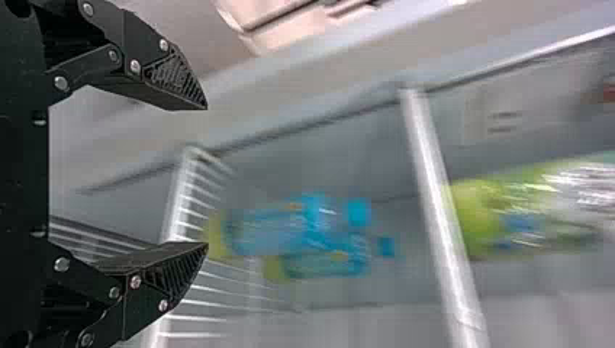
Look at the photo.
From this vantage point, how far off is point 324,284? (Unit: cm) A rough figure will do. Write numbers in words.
sixty-three centimetres
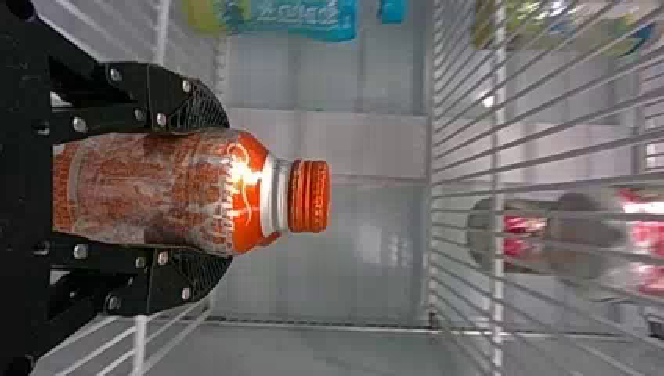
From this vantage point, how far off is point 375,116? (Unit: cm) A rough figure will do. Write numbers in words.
forty-five centimetres
